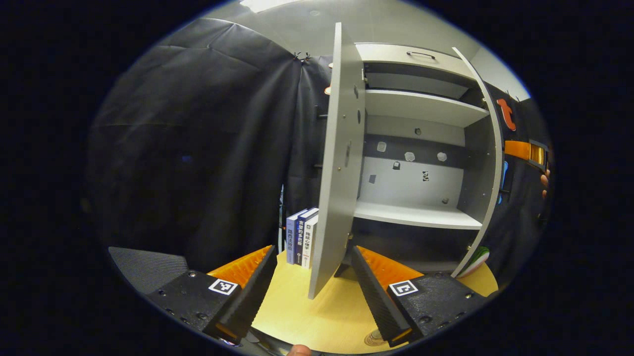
Looking at this photo, would you say the surface at <201, 248> is nearer to the camera than the surface at <341, 195>? Reply YES or NO.
Answer: NO
please estimate depth for the surface at <258, 186>
In cm, please.
Answer: approx. 70.6 cm
Find the real distance, not the image one, between the surface at <380, 84> and the surface at <376, 194>. In cm, please.
Answer: approx. 59.3 cm
Find the distance between the surface at <258, 186> and the surface at <242, 157>. In cm, please.
Answer: approx. 18.2 cm
If I'm looking through this camera, how far away is the surface at <380, 84>? In cm, please.
Answer: approx. 56.9 cm
For this image, is the surface at <278, 142> less than 200 cm away from the camera? Reply YES or NO.
Answer: YES
